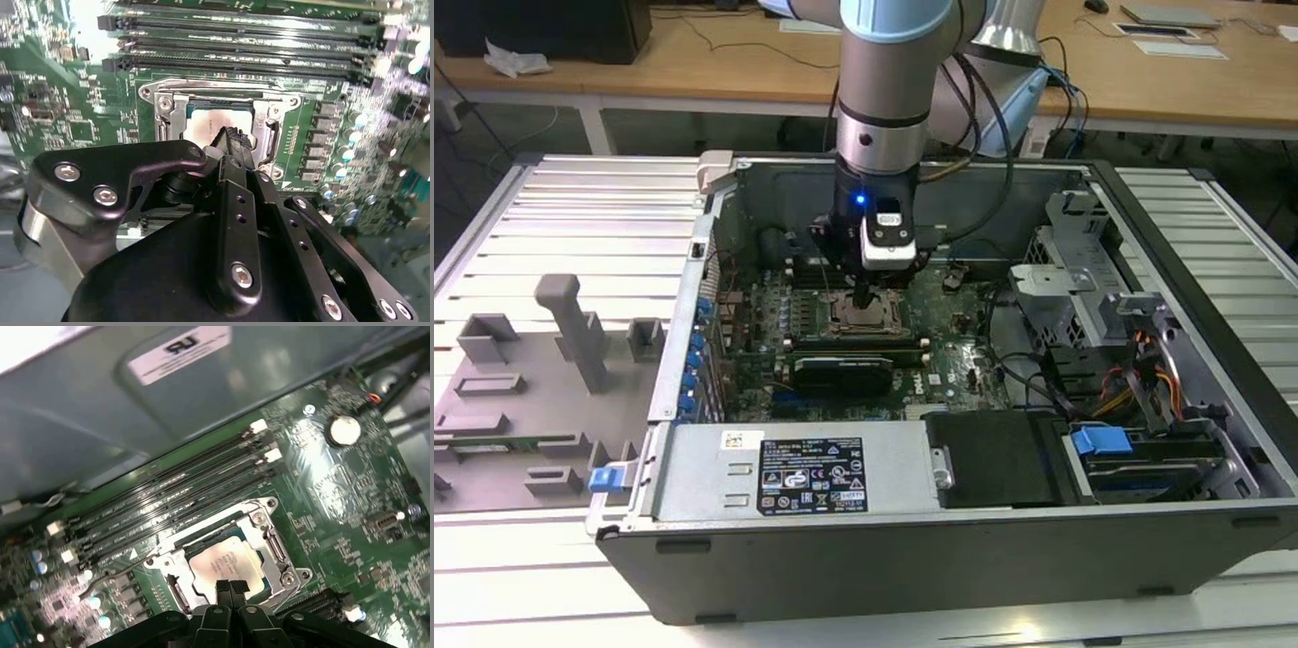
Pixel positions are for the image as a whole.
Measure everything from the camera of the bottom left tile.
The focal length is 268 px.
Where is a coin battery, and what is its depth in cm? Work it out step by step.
Pixel: (346, 429)
Endpoints: (342, 415), (342, 447)
Size in the image = 447 - 415 = 32 px
True size: about 2.1 cm
Depth = focal length * true size / size in the image = 268 * 2.1 / 32 = 17.6 cm
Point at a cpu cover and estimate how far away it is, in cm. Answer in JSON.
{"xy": [272, 541], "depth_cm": 18.0}
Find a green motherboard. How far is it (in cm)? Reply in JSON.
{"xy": [336, 500], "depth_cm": 18.5}
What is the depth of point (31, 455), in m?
0.100
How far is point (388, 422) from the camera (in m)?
0.197
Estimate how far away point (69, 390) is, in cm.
7.0
